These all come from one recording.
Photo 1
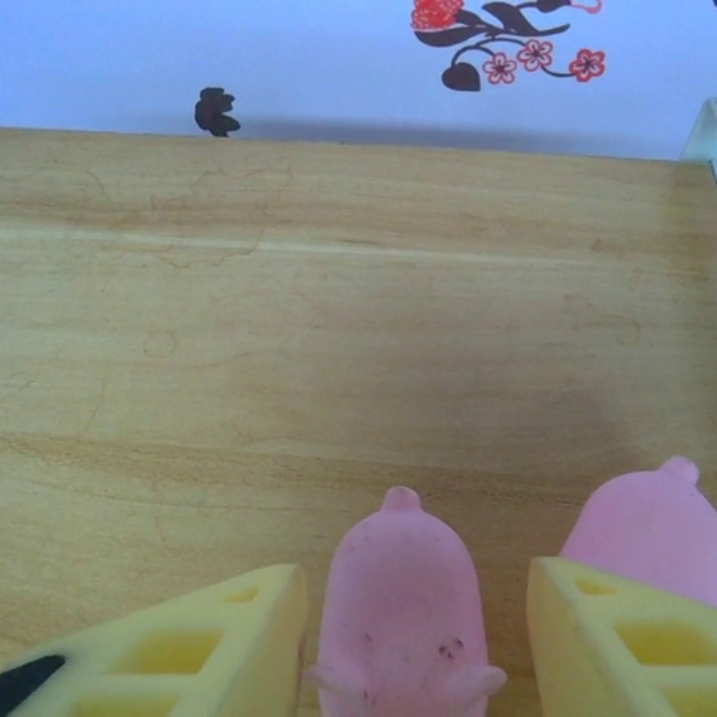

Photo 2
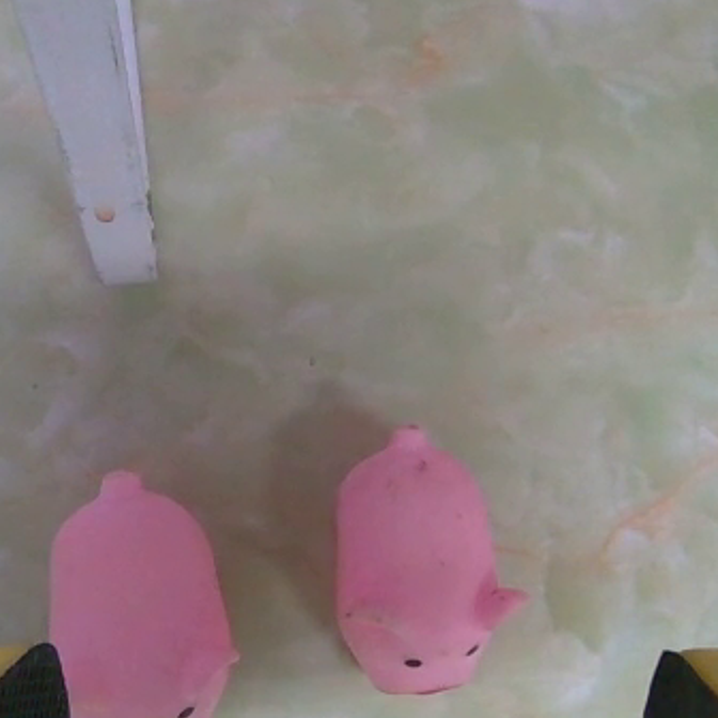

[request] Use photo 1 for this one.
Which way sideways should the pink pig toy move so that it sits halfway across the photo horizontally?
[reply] left
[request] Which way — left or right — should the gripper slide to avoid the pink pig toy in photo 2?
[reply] right
